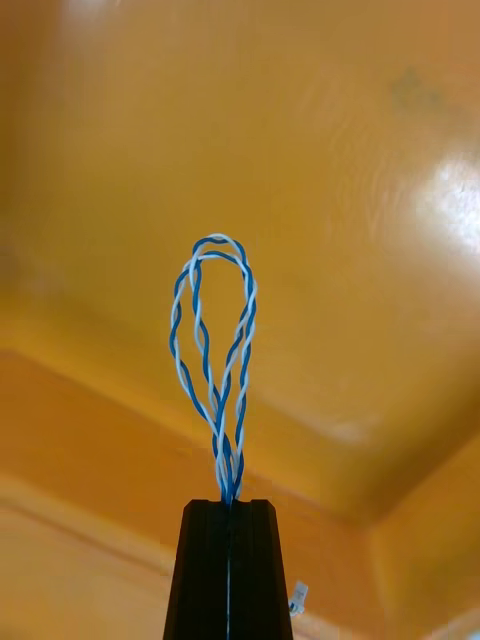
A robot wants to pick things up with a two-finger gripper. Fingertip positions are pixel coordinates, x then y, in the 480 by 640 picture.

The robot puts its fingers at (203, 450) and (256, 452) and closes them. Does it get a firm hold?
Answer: No

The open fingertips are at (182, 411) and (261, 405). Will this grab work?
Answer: Yes

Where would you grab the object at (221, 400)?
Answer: [[198, 413], [250, 411]]

